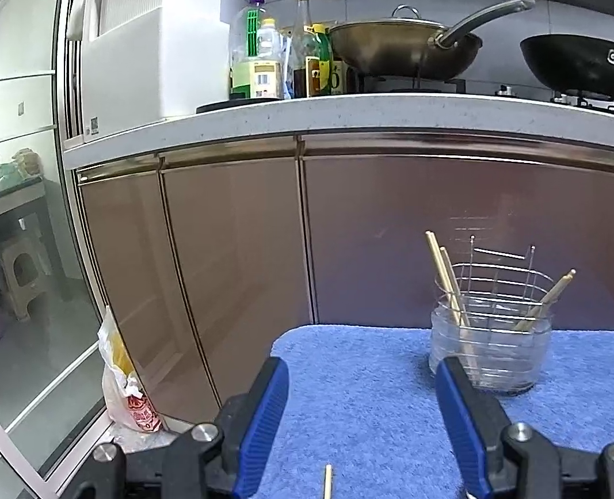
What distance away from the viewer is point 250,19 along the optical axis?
59.7 cm

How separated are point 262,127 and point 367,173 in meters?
0.160

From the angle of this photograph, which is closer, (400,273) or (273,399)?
(273,399)

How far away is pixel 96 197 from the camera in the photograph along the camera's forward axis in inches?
24.98

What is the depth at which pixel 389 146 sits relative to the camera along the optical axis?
0.429 meters

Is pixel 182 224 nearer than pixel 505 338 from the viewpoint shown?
No

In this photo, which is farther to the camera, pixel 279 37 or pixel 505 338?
pixel 279 37

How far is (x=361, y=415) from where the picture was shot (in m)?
0.364

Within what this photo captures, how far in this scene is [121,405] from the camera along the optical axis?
2.716 ft

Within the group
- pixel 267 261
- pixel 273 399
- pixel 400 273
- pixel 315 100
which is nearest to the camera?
pixel 273 399

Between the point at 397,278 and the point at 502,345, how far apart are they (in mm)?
194

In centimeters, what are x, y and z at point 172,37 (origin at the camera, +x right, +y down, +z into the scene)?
(-24.2, -35.8, 49.4)

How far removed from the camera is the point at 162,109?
0.517 m

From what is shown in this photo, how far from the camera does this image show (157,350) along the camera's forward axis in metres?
0.736

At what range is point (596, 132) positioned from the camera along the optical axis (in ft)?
1.043

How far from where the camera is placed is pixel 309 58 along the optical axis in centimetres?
71.8

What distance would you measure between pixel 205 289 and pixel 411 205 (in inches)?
15.12

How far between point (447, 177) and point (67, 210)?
964 mm

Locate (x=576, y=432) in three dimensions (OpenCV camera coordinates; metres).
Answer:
(0.286, 0.199, 0.262)

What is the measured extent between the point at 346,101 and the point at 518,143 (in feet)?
0.738

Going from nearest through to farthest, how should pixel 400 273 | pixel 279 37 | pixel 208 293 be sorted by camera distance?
pixel 400 273 → pixel 208 293 → pixel 279 37

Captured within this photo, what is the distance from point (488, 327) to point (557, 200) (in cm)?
20.8

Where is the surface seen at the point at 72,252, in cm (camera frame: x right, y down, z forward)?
(-69.8, -0.4, 87.8)
